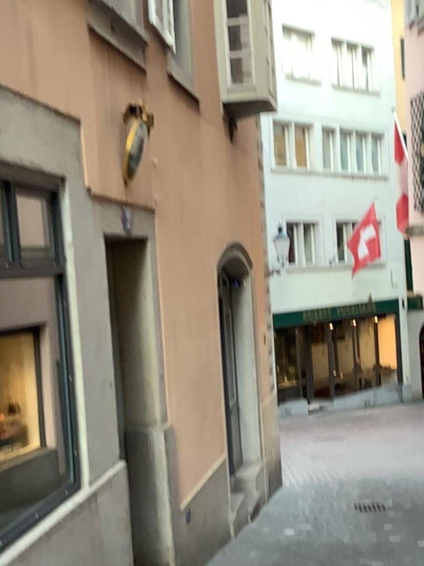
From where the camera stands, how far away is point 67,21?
487 centimetres

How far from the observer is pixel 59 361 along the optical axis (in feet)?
15.4

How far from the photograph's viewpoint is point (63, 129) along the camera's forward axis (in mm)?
4759

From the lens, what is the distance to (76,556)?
14.6ft

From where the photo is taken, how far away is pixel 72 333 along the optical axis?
15.8 feet
